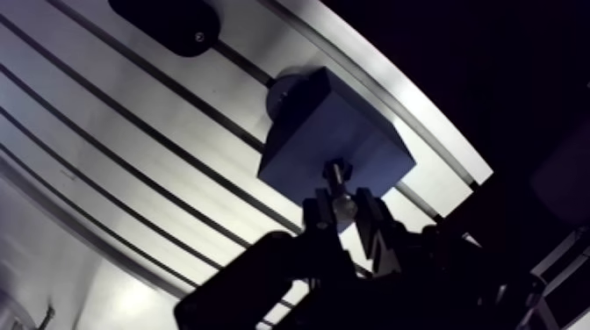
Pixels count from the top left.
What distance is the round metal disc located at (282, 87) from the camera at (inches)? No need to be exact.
About 10 in
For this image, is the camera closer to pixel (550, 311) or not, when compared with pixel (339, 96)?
Nope
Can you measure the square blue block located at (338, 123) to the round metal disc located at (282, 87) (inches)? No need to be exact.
About 3 in
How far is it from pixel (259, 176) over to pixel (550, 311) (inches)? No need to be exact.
About 105 in
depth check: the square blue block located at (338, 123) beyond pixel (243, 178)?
Nope
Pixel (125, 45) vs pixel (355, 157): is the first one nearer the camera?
Nope
